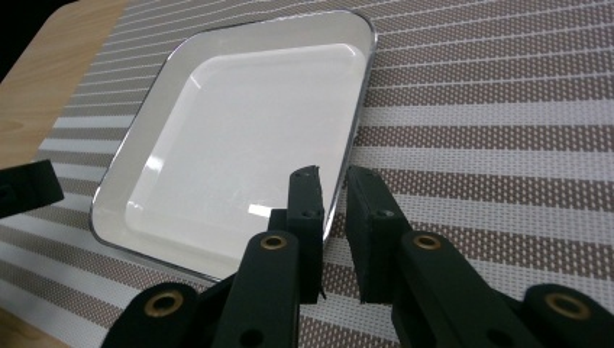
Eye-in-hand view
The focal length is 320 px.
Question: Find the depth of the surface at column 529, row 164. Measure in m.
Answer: It's 0.12 m away.

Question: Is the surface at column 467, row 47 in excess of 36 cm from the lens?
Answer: No.

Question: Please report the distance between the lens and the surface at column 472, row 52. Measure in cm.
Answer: I'd say 15 cm.

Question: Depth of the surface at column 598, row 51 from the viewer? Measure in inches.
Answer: That's 5 in.

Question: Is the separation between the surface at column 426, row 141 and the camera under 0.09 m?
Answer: No.

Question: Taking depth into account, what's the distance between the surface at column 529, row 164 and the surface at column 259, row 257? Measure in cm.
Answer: Approximately 11 cm.

